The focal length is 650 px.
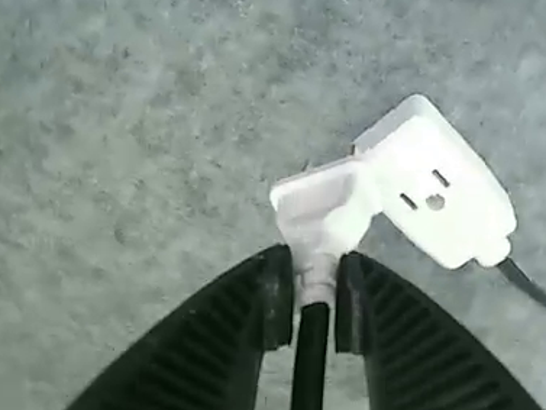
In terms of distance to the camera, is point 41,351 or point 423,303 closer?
point 423,303

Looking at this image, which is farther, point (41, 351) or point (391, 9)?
point (41, 351)

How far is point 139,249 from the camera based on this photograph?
0.780ft

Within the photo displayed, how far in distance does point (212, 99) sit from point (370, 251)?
0.073m

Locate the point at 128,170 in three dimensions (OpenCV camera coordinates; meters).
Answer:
(-0.047, -0.012, 0.222)

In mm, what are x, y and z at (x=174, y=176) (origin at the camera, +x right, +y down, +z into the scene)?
(-32, -10, 220)

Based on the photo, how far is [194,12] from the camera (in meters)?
0.191

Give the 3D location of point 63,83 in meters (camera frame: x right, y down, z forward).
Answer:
(-0.064, -0.038, 0.211)

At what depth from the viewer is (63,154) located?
0.224 meters

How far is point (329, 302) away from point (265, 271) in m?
0.017

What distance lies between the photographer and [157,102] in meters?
0.208

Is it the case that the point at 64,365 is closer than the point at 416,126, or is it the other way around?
the point at 416,126

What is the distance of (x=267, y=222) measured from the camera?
0.223 m

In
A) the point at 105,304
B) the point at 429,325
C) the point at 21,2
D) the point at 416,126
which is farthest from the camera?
the point at 105,304

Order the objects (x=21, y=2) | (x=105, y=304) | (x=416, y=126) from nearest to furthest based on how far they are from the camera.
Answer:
(x=416, y=126), (x=21, y=2), (x=105, y=304)

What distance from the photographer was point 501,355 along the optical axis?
0.235m

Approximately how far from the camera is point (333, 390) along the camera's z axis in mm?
256

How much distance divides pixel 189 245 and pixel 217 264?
0.012m

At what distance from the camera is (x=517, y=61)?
0.592ft

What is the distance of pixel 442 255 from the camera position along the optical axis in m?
0.197

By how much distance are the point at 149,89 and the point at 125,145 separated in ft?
0.073

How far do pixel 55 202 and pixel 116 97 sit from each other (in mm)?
47
